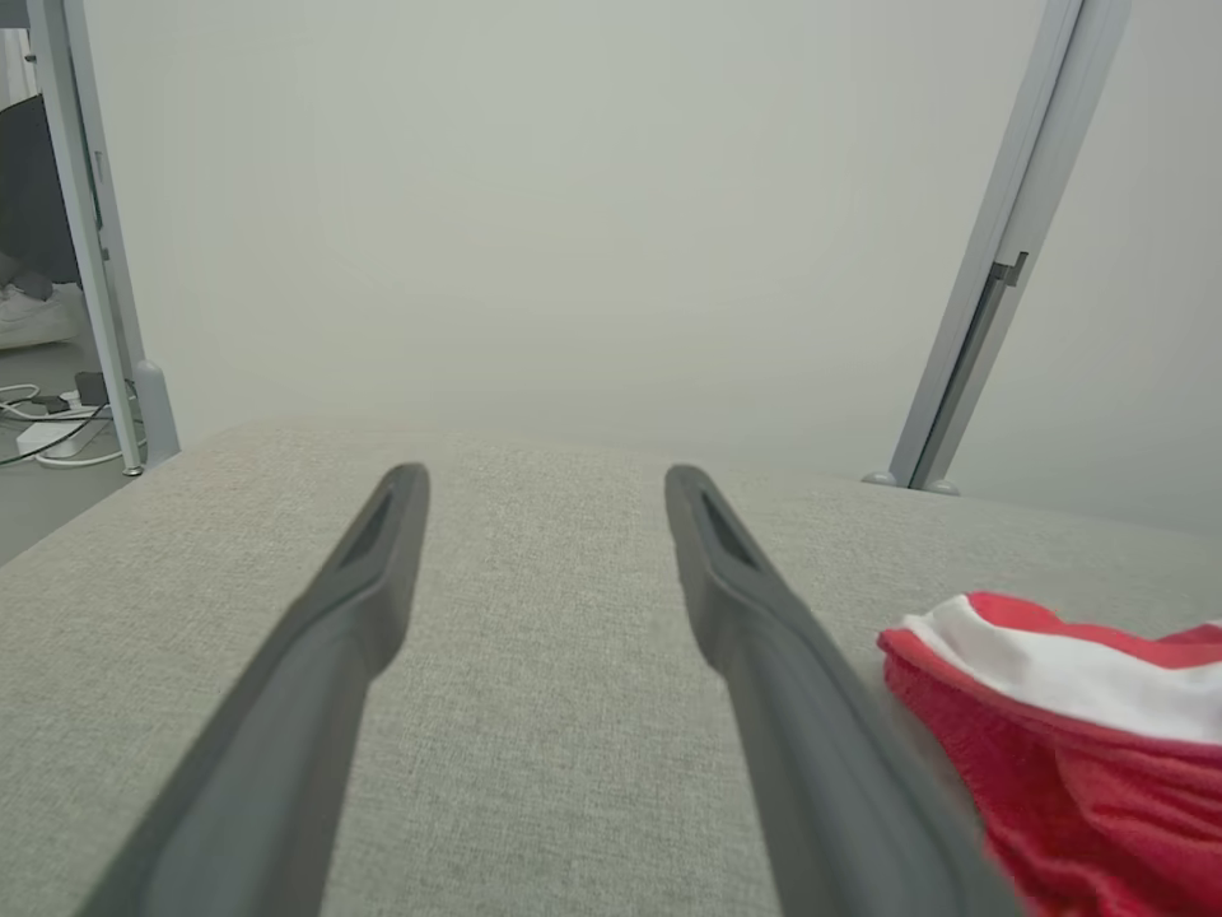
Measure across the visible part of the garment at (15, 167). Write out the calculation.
Physical size ≈ 37.4 cm
Endpoints: (4, 110), (37, 271)
Size in pixels = √((37 - 4)² + (271 - 110)²) = 164 px
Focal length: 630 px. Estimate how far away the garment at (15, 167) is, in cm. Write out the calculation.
Distance = focal length · physical size / size in pixels = 630 · 37.4 / 164 = 143.7 cm
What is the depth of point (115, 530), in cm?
33.8
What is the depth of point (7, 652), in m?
0.255
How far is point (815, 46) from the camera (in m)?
0.563
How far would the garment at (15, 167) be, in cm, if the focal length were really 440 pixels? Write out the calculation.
Distance = focal length · physical size / size in pixels = 440 · 37.4 / 164 = 100.3 cm
